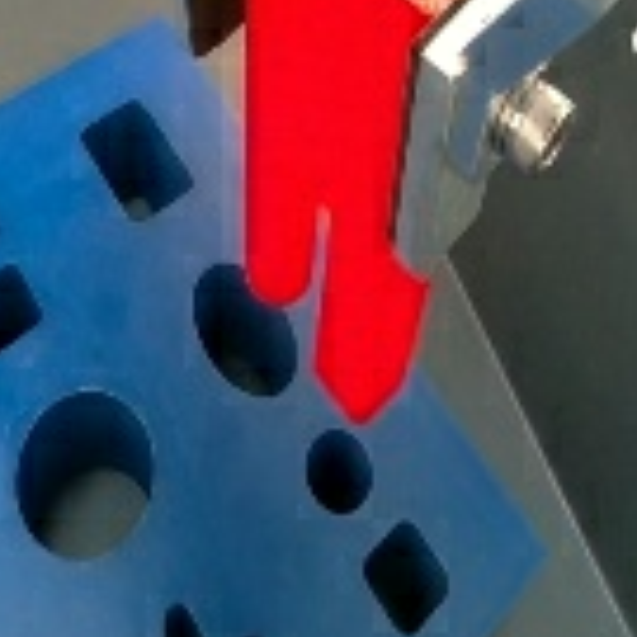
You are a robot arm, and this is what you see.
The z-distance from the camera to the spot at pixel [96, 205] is 28cm.
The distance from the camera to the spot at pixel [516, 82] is 11cm.
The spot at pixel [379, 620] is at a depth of 23cm.
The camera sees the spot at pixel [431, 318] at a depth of 34cm.
